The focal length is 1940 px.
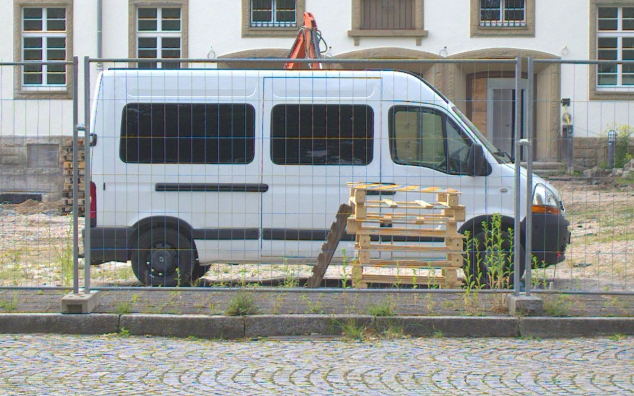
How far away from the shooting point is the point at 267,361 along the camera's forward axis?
12769 mm

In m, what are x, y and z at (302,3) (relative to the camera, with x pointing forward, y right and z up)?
(49.29, -0.37, 4.92)

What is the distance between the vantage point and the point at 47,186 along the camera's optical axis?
49.9 m

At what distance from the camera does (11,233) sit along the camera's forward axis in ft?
108

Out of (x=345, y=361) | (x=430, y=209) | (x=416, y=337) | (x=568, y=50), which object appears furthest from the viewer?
(x=568, y=50)

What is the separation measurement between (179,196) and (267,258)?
118cm

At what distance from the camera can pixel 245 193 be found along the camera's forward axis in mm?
20898

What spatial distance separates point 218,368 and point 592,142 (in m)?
37.6

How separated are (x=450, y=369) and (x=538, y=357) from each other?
3.57 feet

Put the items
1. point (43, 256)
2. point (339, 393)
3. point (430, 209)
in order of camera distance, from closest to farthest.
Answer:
point (339, 393) → point (430, 209) → point (43, 256)

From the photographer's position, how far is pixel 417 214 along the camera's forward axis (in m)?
20.8

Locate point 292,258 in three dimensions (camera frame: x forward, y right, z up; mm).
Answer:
(20926, -261, -652)

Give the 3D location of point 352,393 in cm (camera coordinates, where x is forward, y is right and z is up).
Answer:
(1097, 20, -110)

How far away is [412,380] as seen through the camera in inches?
460

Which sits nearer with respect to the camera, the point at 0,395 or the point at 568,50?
the point at 0,395

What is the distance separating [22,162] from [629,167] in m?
15.4

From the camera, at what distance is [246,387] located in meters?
11.1

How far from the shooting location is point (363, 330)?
14.9m

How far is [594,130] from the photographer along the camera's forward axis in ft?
161

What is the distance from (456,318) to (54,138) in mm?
35581

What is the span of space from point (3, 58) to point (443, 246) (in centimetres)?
3073

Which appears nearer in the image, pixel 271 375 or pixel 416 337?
pixel 271 375

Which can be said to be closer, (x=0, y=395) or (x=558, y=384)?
(x=0, y=395)
